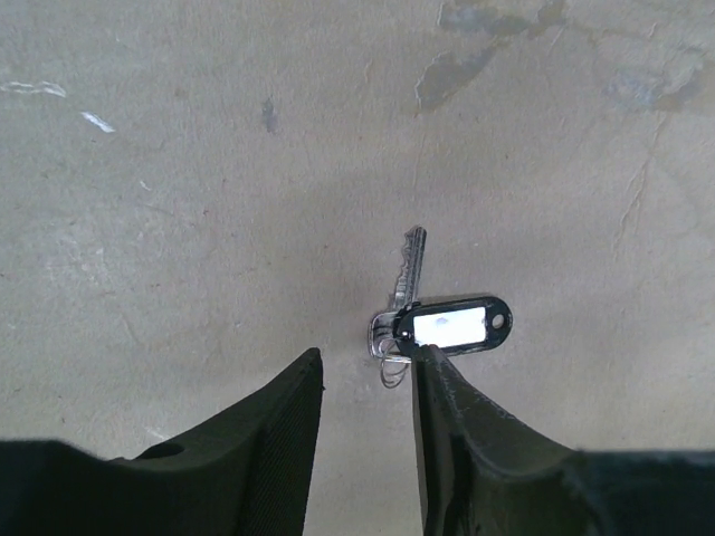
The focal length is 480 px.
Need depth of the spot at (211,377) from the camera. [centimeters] 18.0 centimeters
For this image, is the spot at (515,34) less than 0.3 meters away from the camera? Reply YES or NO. YES
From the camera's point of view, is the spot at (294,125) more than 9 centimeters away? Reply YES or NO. YES
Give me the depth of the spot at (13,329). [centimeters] 16.9 centimeters
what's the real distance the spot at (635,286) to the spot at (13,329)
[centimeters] 23.6 centimeters
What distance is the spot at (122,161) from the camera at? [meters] 0.164 meters
